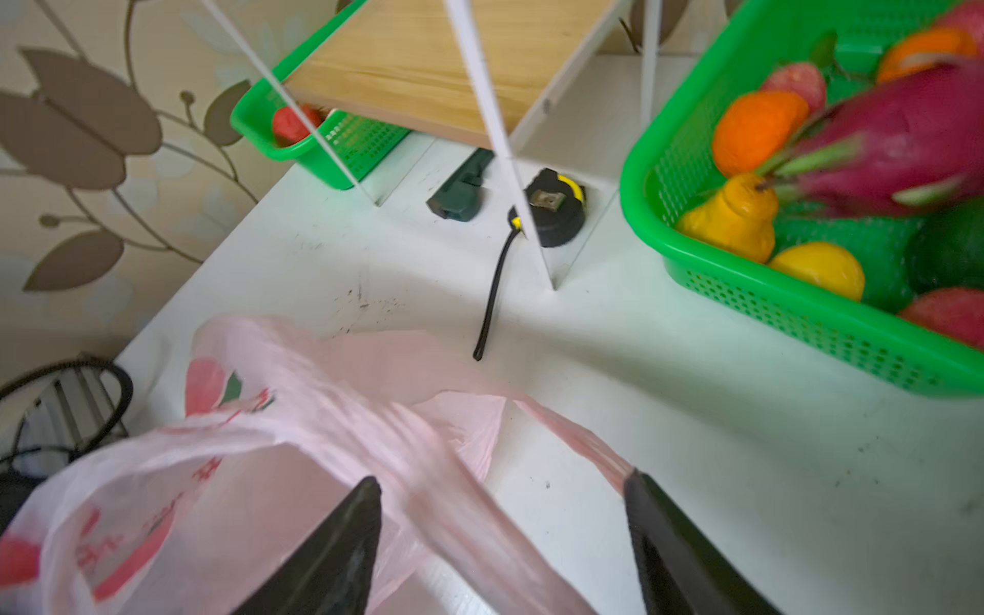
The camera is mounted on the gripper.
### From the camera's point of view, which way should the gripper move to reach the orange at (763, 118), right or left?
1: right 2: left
1: right

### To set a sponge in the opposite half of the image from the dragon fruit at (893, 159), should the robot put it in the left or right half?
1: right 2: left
2: left

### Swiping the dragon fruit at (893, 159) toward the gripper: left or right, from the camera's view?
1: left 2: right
1: left

